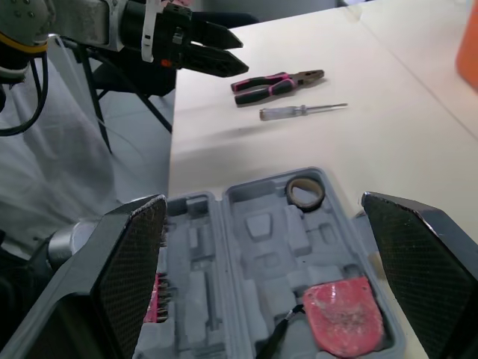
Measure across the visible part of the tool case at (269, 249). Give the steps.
Real span: about 16.7 cm
Edges: (269, 177), (269, 336)
Apparent span = 336 - 177 = 159 px
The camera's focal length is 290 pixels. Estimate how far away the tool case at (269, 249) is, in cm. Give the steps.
Depth = focal length * real span / apparent span = 290 * 16.7 / 159 = 30.5 cm
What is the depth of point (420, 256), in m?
0.072
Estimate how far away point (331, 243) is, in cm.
29.0
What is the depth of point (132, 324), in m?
0.071
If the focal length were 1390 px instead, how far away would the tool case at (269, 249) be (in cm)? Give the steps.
Depth = focal length * real span / apparent span = 1390 * 16.7 / 159 = 146.0 cm
